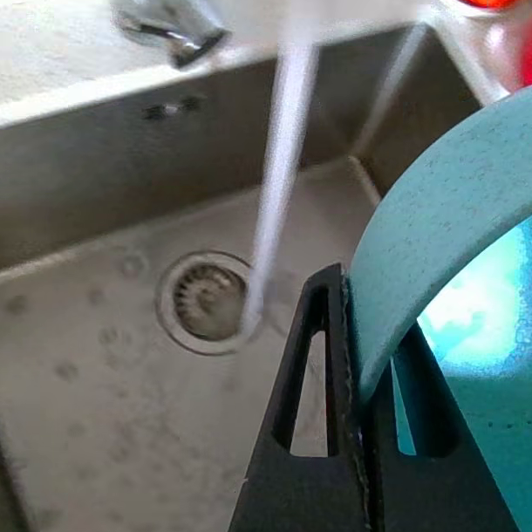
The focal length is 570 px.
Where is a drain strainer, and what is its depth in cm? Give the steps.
Pixel: (200, 298)
Edges: (196, 352), (206, 251)
Size in the image = sqrt((206 - 196)^2 + (352 - 251)^2) = 101 px
True size: about 11.4 cm
Depth = focal length * true size / size in the image = 570 * 11.4 / 101 = 64.3 cm
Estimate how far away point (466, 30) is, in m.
0.516
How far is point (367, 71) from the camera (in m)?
0.560
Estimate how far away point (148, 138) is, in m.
0.494
